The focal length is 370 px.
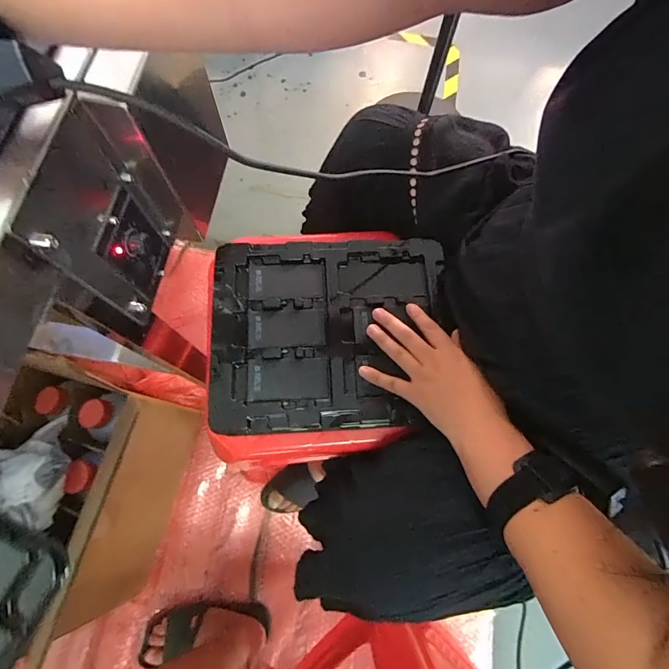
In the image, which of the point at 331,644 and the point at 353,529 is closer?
the point at 353,529

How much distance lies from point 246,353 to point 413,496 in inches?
8.80

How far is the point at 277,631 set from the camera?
30.58 inches

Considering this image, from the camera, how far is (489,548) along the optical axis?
30.2 centimetres

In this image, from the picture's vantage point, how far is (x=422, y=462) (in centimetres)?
35.8

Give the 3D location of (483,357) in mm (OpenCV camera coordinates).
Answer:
(139, 21, 345)

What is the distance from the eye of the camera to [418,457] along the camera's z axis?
36.5 centimetres

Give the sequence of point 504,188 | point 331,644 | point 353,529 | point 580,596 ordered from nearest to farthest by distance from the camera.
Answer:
point 580,596 → point 353,529 → point 504,188 → point 331,644

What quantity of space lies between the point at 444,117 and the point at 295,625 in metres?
0.992

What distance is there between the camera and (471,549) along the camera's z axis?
11.96 inches

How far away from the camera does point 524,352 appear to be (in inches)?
12.28

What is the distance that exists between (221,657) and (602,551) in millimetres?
680

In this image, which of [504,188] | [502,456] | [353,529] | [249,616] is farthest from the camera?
[249,616]

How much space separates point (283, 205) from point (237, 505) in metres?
0.821

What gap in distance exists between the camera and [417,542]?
31.2cm

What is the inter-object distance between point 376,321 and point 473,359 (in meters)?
0.110

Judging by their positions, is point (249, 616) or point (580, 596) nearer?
point (580, 596)

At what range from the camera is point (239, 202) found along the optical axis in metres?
1.107

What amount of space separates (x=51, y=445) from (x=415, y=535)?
0.613 meters

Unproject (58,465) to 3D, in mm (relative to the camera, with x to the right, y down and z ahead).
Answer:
(-431, 204, 579)

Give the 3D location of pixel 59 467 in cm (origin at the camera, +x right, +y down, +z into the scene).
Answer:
(-42.9, 20.8, 58.0)

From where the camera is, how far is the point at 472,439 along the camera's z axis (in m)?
0.320
